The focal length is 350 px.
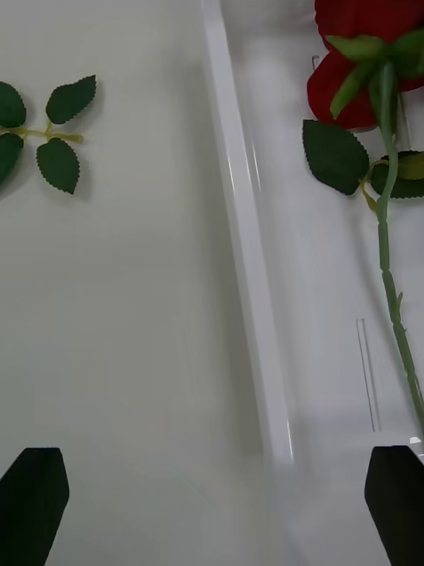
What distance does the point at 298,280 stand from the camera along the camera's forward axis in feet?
0.758

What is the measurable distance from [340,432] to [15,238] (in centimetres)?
26.8

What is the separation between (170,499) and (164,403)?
0.069 metres

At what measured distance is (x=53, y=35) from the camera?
0.259m

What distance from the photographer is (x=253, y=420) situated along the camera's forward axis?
9.53 inches

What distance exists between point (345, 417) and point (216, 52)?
24.1 cm

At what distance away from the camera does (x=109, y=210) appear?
254 mm

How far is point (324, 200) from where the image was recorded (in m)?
0.230

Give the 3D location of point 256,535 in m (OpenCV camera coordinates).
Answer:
(0.031, 0.176, 0.241)

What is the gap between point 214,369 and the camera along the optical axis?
0.804 feet

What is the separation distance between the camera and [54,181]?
0.244m

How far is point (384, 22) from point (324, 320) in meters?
0.168

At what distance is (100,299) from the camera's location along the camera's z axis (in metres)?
0.254

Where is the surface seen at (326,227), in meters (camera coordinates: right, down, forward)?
(0.075, -0.036, 0.229)

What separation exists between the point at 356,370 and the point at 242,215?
124 millimetres

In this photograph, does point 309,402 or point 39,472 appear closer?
point 39,472

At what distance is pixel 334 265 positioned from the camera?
0.750 ft

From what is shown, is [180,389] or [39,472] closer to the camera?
[39,472]

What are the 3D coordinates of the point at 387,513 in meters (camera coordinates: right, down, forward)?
(0.045, 0.059, 0.088)

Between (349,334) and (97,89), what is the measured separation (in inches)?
9.81

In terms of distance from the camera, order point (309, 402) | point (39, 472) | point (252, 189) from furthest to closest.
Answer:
1. point (309, 402)
2. point (252, 189)
3. point (39, 472)

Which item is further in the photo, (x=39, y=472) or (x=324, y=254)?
(x=324, y=254)

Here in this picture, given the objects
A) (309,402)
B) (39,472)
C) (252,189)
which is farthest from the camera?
(309,402)
